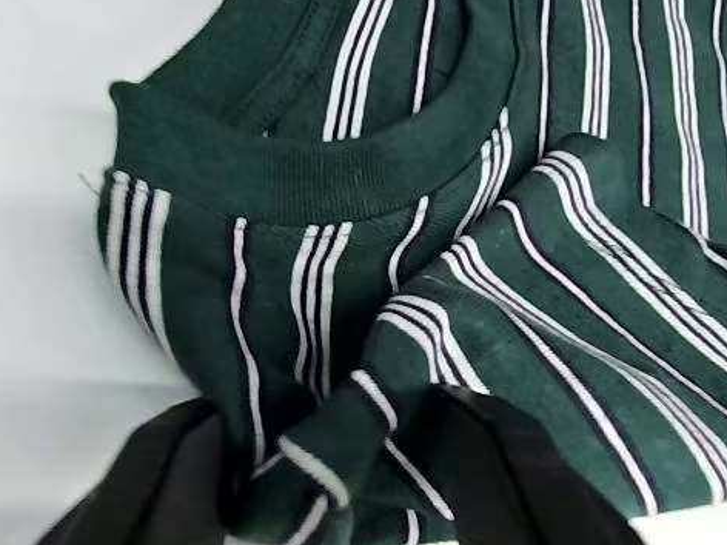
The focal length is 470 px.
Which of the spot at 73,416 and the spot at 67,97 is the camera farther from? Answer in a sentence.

The spot at 67,97 is more distant.

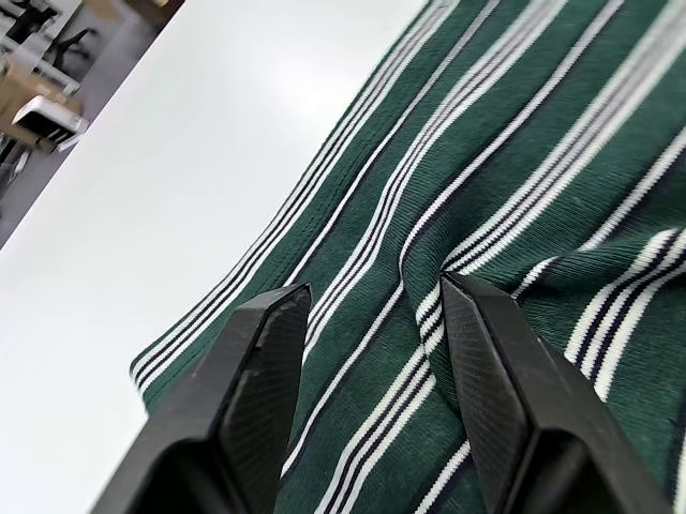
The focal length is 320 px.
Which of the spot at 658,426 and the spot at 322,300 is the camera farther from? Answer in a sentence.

The spot at 322,300 is more distant.

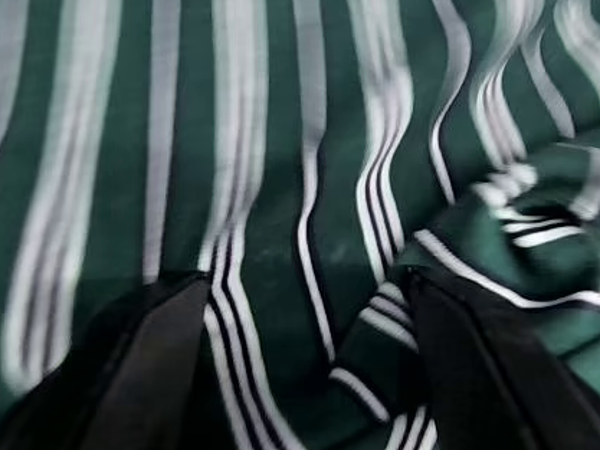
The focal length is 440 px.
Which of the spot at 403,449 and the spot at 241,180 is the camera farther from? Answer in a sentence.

The spot at 241,180 is more distant.

